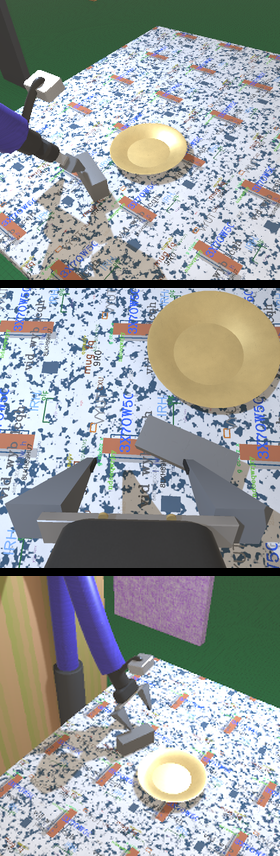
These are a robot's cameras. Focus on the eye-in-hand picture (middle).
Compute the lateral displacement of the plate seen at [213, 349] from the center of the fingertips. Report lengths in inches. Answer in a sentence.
The left/right gap between the gripper fingers and the plate seen at [213, 349] measures 3.7 in right.

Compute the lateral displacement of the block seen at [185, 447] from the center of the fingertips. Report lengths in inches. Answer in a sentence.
The left/right gap between the gripper fingers and the block seen at [185, 447] measures 1.7 in right.

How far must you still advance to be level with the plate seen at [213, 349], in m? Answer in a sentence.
To be level with the plate seen at [213, 349], the gripper must still advance 0.118 m.

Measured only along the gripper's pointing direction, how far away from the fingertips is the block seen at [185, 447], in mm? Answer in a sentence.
Along the tool axis, the block seen at [185, 447] sits beyond the tool tip by 12 mm.

